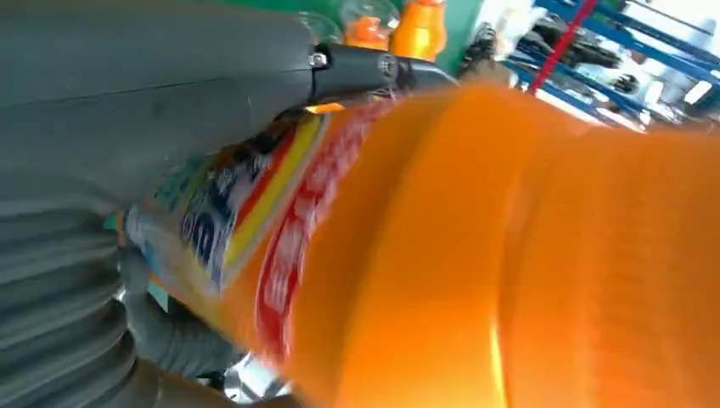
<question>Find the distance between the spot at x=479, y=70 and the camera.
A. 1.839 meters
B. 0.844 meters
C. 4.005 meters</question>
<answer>B</answer>
